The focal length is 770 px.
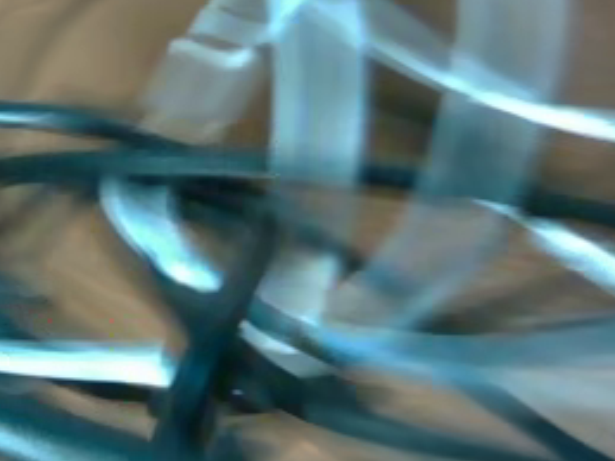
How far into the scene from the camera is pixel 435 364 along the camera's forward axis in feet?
0.717

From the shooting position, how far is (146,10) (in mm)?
344

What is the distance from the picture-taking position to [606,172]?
19.0 centimetres

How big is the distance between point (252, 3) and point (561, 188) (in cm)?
13.9

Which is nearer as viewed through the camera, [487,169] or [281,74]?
[487,169]

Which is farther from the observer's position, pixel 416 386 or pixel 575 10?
pixel 416 386

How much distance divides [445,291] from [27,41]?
334 mm

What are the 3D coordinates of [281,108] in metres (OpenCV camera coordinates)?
(-0.010, -0.042, 0.272)

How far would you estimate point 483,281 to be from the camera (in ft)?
0.692

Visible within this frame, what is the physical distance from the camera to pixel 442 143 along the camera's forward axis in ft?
0.731

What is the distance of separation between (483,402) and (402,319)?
32 millimetres

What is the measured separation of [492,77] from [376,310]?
71 mm

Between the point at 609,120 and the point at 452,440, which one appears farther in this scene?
the point at 452,440

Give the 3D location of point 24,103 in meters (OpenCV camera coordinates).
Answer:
(-0.169, -0.077, 0.442)

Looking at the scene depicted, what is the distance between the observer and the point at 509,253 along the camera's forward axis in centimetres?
20.6

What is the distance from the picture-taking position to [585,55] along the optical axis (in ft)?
0.643

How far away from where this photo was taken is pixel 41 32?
43.0 cm
